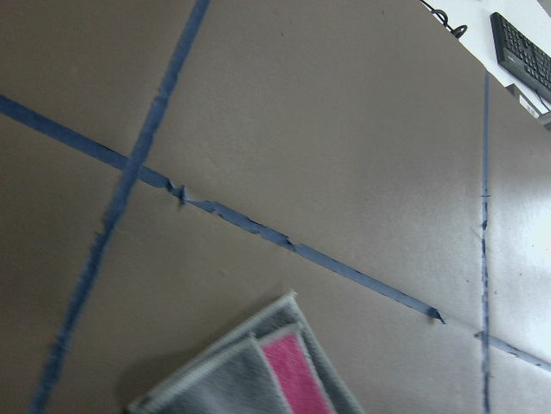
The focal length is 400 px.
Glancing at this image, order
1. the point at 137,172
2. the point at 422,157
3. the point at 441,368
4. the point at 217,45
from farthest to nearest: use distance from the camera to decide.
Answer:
the point at 422,157, the point at 441,368, the point at 217,45, the point at 137,172

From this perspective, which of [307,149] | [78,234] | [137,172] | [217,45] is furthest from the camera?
[307,149]

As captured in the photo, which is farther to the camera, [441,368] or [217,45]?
[441,368]

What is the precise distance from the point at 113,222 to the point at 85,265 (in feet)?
0.10

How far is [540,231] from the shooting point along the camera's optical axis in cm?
57.6

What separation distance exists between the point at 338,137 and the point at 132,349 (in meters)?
0.25

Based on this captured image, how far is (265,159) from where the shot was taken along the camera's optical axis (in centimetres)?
32.7

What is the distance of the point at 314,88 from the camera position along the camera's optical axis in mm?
381

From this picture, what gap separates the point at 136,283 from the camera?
246mm

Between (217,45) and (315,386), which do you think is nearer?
(315,386)

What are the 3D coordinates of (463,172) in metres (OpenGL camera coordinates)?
(0.231, 0.043, -0.496)

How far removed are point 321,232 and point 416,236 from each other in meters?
0.13

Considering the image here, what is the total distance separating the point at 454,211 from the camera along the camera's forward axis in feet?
1.52

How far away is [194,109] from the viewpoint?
301mm

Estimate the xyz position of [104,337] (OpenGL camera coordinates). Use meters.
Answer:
(-0.097, -0.074, -0.227)

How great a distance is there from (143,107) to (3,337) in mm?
161

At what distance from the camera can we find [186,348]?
9.95 inches

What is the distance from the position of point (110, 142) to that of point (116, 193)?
34 millimetres

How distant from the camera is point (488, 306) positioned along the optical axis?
45.4 centimetres

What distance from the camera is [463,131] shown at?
20.55 inches

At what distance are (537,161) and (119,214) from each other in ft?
2.10

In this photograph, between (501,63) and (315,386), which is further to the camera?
(501,63)

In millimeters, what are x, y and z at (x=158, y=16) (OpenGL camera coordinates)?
(-88, 143, -302)
